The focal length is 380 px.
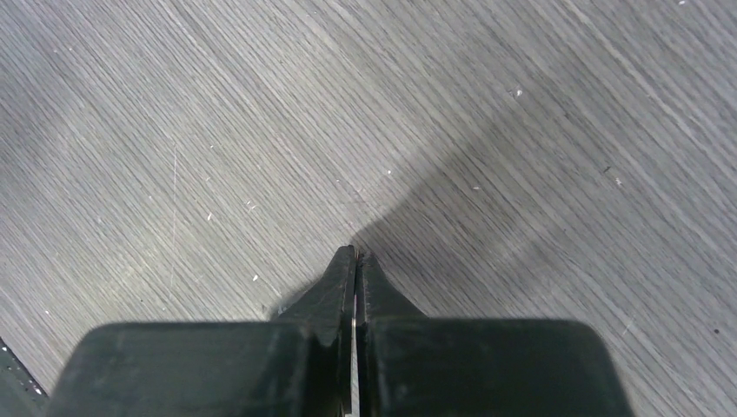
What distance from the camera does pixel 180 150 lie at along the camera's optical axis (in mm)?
167

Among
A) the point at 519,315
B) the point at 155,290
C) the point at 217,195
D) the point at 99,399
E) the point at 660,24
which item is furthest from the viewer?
the point at 155,290

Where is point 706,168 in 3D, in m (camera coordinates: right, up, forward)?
(0.108, 0.014, 0.118)

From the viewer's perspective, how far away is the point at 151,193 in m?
0.176

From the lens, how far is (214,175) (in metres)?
0.165

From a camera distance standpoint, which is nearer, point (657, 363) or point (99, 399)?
point (99, 399)

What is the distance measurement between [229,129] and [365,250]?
0.252 ft

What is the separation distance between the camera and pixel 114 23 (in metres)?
0.163

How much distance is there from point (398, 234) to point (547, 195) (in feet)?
0.182

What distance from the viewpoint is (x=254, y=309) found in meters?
0.174

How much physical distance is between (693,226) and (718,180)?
0.016 metres

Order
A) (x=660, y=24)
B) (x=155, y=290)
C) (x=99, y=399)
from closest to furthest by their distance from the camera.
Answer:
(x=99, y=399)
(x=660, y=24)
(x=155, y=290)

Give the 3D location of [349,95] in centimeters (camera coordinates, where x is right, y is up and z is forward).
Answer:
(-0.5, 4.5, 14.3)

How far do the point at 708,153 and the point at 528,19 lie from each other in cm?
7.0

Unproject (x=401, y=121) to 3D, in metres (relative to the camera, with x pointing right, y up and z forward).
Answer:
(0.014, 0.034, 0.139)

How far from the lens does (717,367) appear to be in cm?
12.8

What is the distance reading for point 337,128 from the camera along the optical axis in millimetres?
146

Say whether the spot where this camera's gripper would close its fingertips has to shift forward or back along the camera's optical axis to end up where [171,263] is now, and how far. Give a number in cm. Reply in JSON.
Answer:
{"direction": "forward", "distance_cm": 3.2}

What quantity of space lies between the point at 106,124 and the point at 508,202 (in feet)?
0.597

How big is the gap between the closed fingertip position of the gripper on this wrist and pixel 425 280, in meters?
0.029

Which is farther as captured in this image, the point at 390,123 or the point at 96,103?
the point at 96,103

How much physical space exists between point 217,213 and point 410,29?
111 mm

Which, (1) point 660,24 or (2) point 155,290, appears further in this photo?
(2) point 155,290

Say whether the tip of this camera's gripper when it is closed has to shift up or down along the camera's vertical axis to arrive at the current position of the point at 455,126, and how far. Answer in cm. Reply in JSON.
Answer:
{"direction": "up", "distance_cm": 4.9}

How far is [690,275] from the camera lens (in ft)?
0.410

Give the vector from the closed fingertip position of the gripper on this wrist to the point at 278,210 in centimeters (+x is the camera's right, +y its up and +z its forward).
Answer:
(-3.3, 1.9, 1.1)

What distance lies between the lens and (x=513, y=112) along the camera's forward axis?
12.9cm
